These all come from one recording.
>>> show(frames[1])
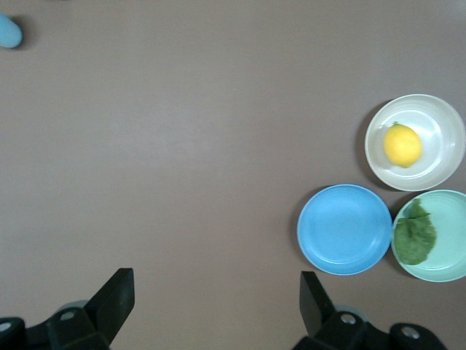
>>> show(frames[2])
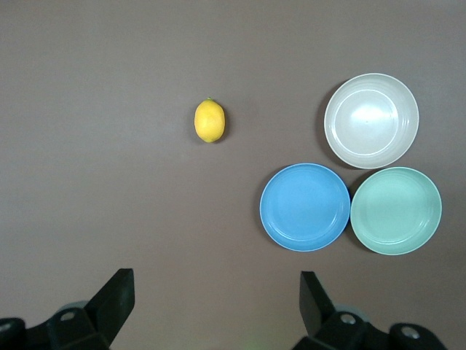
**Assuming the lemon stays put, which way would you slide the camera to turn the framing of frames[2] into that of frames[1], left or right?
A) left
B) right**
A

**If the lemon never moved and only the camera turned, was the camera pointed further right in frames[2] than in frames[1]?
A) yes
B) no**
A

